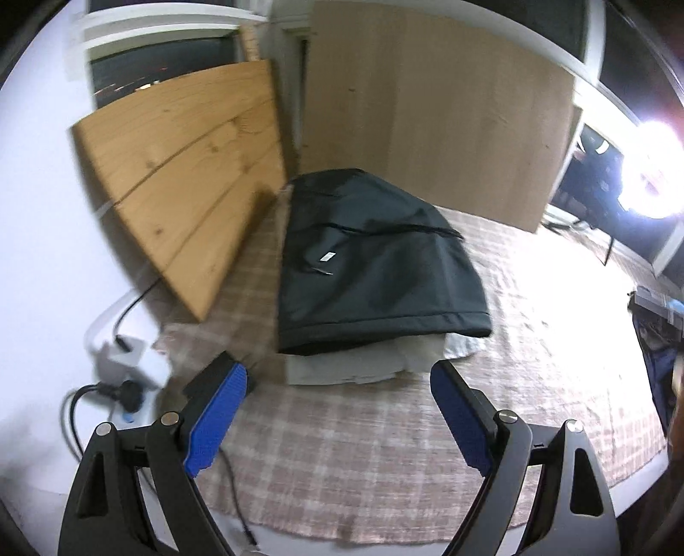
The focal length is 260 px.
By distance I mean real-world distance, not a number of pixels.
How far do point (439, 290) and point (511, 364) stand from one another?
5.90 inches

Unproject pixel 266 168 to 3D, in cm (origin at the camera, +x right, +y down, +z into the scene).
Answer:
(-12.9, -20.8, 41.2)

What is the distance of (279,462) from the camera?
0.201 metres

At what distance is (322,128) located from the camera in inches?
16.89

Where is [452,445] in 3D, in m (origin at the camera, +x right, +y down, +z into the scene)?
(0.115, 0.162, 0.215)

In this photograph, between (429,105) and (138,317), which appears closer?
(138,317)

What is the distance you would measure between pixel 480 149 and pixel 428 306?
36.6 centimetres

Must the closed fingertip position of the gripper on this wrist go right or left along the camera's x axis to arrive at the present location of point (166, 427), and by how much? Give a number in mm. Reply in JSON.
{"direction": "left", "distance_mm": 53}

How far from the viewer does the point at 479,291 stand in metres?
0.271

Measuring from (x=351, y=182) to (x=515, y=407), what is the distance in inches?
14.93

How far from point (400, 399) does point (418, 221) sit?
0.240 meters

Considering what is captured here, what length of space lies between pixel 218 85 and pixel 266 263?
0.267 m

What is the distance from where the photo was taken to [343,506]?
0.580 ft

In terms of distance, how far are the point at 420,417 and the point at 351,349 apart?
0.337 ft

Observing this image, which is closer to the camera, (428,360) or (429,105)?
(428,360)

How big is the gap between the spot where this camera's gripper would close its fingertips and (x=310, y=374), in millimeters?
140

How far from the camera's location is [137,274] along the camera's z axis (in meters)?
0.223

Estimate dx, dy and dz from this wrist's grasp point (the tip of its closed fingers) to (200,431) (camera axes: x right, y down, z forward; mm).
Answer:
(-43, 10, -67)

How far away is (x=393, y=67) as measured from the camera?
1.076 ft

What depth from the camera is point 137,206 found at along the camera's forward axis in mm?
178

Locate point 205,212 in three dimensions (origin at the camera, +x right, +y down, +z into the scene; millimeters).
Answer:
(-163, -91, 280)

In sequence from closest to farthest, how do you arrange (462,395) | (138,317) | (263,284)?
(462,395)
(138,317)
(263,284)

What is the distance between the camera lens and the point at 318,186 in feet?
1.199

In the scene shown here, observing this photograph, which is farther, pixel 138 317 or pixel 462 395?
pixel 138 317

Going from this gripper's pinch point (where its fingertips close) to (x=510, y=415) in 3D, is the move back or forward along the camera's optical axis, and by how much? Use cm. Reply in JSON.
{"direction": "back", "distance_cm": 6.6}

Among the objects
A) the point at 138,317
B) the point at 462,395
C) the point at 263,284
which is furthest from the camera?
the point at 263,284

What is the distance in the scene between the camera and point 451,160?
16.79 inches
